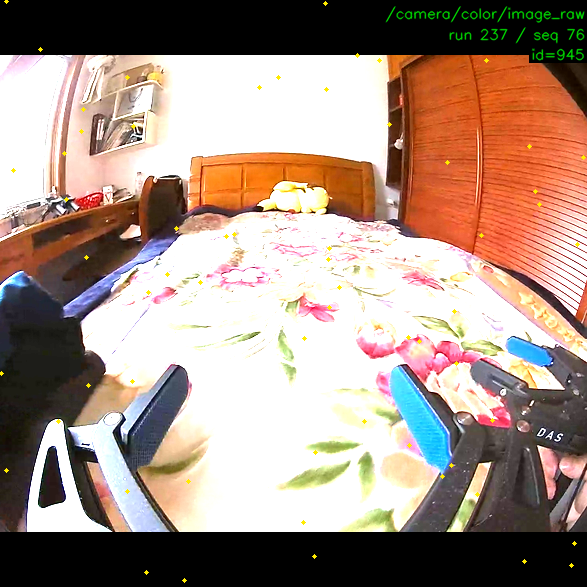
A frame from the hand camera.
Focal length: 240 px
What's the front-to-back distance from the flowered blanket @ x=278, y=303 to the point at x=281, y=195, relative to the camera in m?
1.010
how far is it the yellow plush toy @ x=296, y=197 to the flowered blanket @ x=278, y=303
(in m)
1.212
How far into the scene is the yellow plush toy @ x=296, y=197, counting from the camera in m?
1.514
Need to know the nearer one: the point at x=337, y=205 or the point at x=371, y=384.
point at x=371, y=384
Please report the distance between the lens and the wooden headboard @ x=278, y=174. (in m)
1.640
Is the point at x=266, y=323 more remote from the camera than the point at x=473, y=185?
No.
